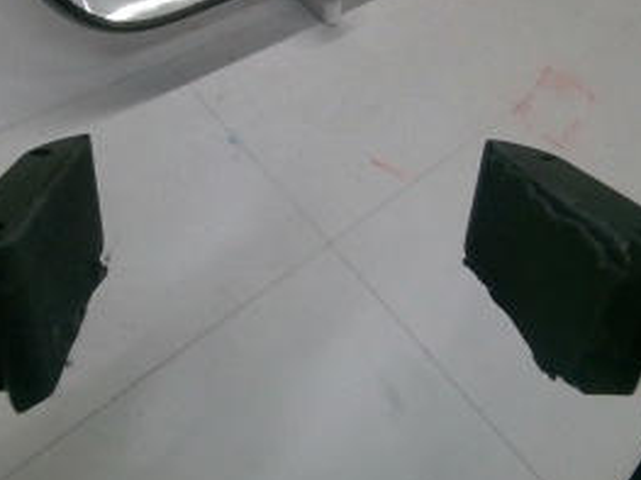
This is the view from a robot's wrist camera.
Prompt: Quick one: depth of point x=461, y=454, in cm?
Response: 15.6 cm.

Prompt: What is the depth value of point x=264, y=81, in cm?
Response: 20.3 cm.

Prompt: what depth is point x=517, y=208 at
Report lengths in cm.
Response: 9.5 cm.

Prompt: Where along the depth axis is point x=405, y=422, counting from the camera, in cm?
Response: 15.5 cm.

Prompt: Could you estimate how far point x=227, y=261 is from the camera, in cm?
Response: 16.2 cm.

